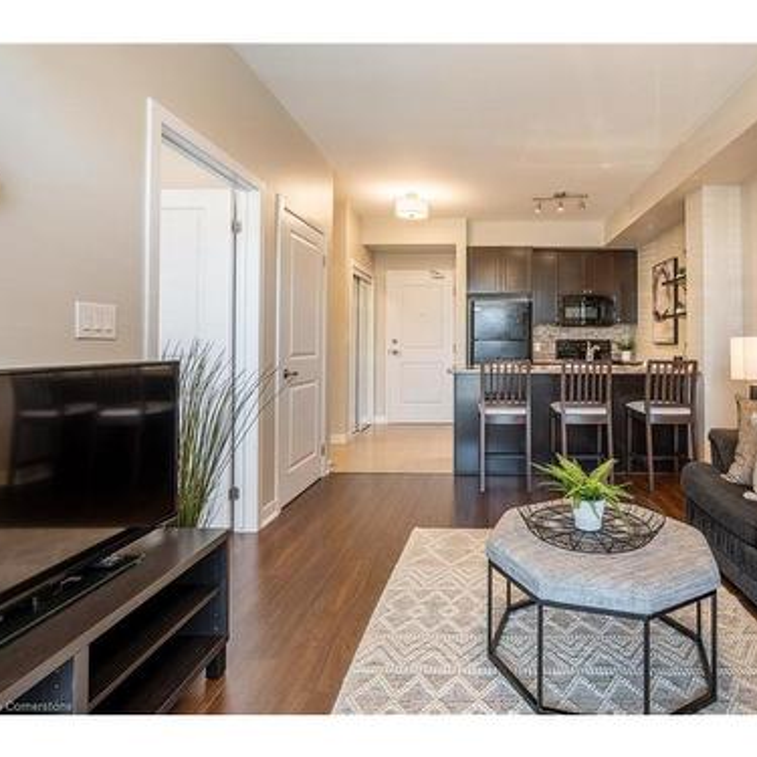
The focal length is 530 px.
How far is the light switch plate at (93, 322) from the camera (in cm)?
185.1
